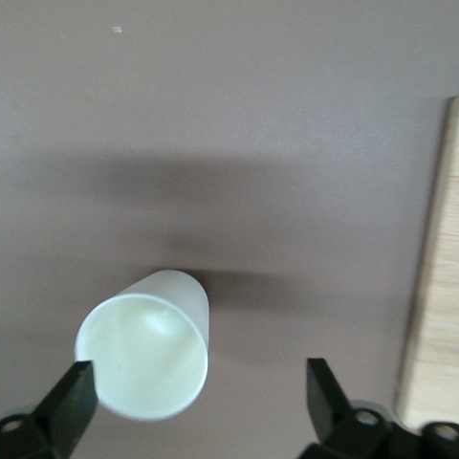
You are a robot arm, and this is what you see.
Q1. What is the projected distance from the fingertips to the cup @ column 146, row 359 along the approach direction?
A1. 0.091 m.

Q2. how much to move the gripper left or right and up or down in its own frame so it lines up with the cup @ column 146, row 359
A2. Left 0.043 m, down 0.041 m.

